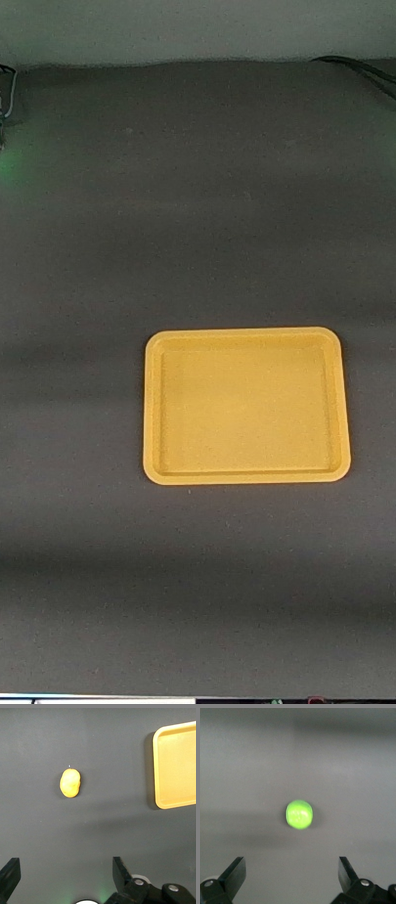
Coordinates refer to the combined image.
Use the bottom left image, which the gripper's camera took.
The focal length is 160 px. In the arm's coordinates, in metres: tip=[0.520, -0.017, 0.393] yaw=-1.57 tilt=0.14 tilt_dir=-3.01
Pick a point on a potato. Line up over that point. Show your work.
Potato: pixel (70, 783)
Where the gripper would land: (71, 800)
Offset right in the picture ≈ -0.002 m
Offset up in the picture ≈ 0.061 m
Picture right, in the arm's axes = (cos(yaw), sin(yaw)) = (cos(-1.57), sin(-1.57)) = (0.001, -1.000)
Picture up, in the arm's axes = (-sin(yaw), cos(yaw)) = (1.000, 0.001)
Move = offset right * picture right + offset up * picture up = -0.002 * (0.001, -1.000) + 0.061 * (1.000, 0.001) = (0.061, 0.002) m
New position = tip + move = (0.520, -0.017) + (0.061, 0.002) = (0.581, -0.015) m
Distance to move = sqrt(0.061^2 + 0.002^2) = 0.061 m
Already lined up (within 0.02 m)? 0.061 >= 0.02, so no
